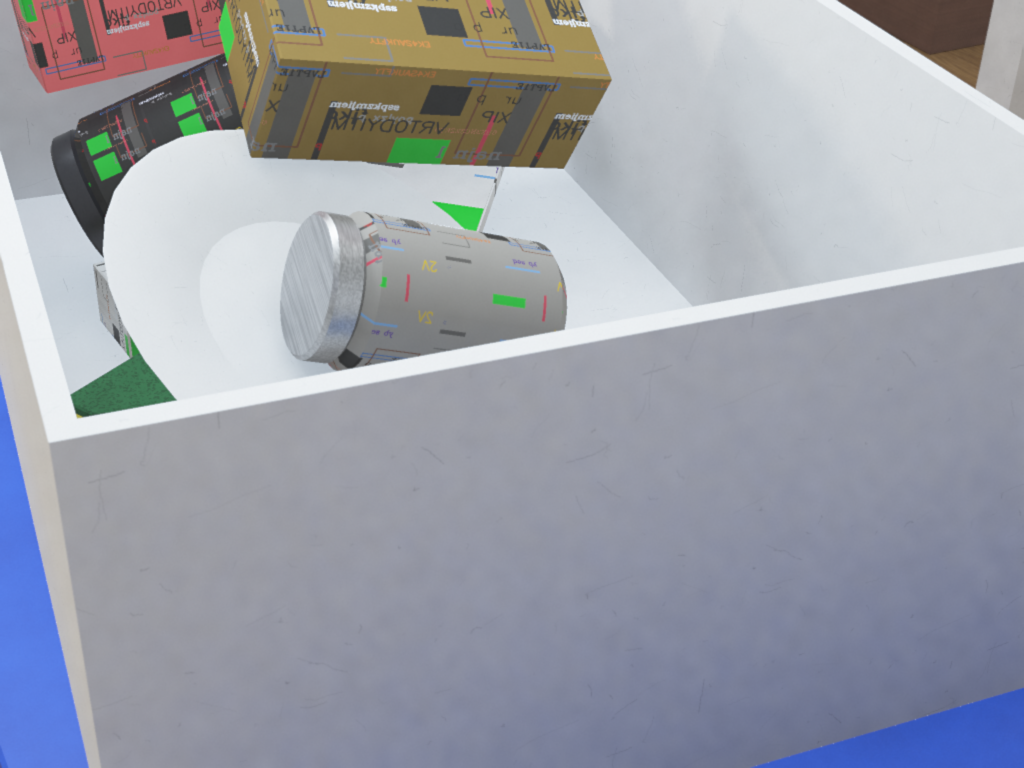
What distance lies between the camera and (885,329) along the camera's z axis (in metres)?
0.53

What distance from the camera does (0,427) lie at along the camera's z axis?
812 mm

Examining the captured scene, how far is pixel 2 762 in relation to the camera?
62.5cm

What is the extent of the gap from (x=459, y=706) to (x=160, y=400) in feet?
0.96

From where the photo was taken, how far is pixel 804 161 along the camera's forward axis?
30.88 inches

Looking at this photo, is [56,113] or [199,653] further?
[56,113]

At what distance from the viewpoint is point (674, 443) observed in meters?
0.52

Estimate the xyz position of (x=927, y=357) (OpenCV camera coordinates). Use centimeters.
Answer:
(14.4, -0.9, 54.5)

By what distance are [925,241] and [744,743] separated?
239 millimetres

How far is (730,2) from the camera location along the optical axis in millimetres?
825

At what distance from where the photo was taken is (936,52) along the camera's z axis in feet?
10.10

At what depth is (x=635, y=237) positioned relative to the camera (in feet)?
3.25

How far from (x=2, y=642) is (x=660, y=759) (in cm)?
28.9

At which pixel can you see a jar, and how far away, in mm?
(411, 290), 662 mm

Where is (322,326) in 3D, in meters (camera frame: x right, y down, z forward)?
(-0.079, -0.024, 0.655)

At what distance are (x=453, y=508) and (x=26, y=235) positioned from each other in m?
0.57

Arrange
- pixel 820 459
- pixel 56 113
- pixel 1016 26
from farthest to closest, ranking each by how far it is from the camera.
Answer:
1. pixel 1016 26
2. pixel 56 113
3. pixel 820 459

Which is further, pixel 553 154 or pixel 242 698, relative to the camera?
pixel 553 154
